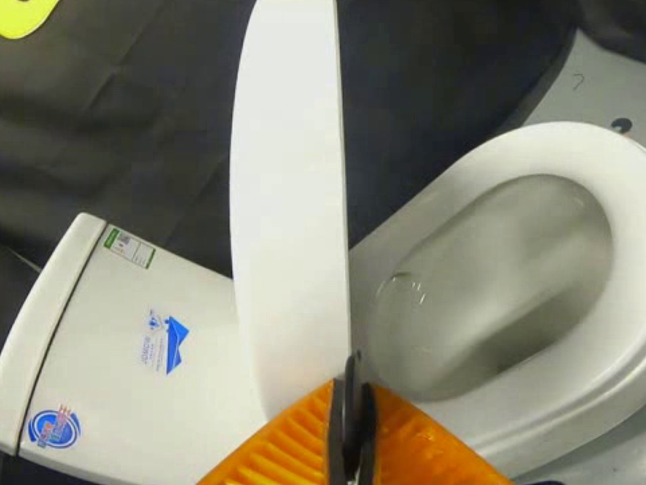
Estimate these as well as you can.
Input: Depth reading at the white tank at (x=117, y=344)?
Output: Around 41 cm.
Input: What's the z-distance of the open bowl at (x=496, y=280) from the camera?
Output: Around 51 cm.
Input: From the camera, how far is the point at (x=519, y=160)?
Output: Around 40 cm.
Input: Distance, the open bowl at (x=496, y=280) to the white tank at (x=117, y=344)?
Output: Around 45 cm.
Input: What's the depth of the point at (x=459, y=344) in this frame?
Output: Around 53 cm.
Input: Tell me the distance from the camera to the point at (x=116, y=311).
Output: Around 44 cm.
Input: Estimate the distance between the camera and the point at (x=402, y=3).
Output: Around 96 cm.
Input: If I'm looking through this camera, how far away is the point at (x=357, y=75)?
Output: Around 105 cm.
